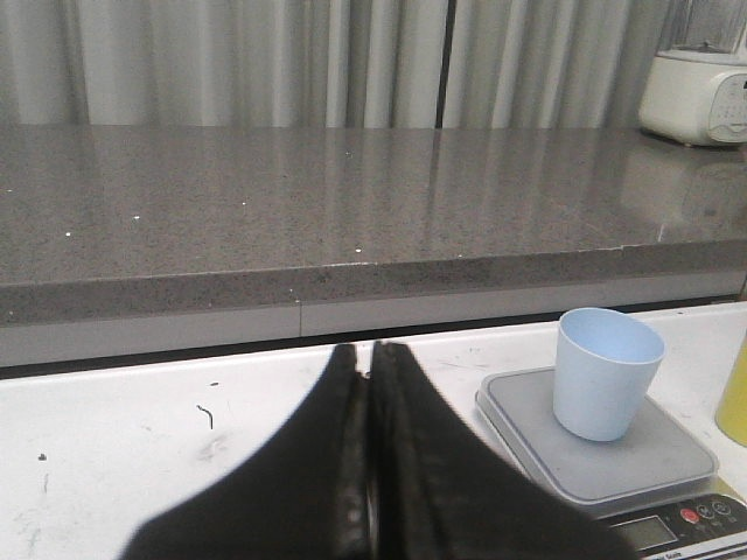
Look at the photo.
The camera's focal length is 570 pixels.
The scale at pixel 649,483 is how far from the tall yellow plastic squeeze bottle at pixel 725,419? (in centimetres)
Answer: 16.3cm
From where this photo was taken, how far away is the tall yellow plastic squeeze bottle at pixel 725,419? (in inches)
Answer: 20.6in
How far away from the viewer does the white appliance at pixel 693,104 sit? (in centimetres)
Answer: 112.6cm
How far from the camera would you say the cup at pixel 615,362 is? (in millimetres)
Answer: 402mm
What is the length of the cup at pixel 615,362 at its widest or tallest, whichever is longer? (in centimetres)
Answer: 9.9cm
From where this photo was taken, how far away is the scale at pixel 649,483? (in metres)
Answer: 0.414m
